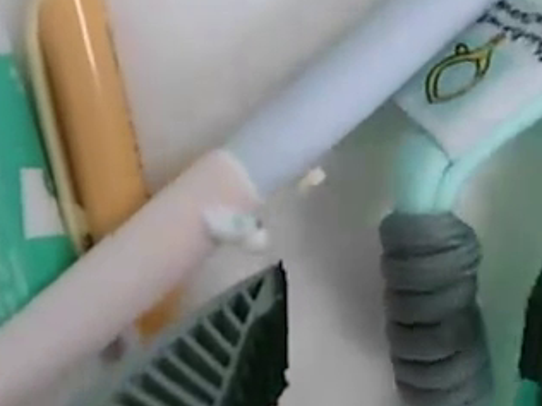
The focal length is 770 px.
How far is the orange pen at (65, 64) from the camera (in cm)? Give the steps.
Physical size ≈ 1.4 cm
Edges: (29, 73), (114, 54)
Size in the image = √((114 - 29)² + (73 - 54)²) = 87 px
Depth = focal length · physical size / size in the image = 770 · 1.4 / 87 = 12.4 cm
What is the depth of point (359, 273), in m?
0.145
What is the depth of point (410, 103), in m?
0.129
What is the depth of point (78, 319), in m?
0.113
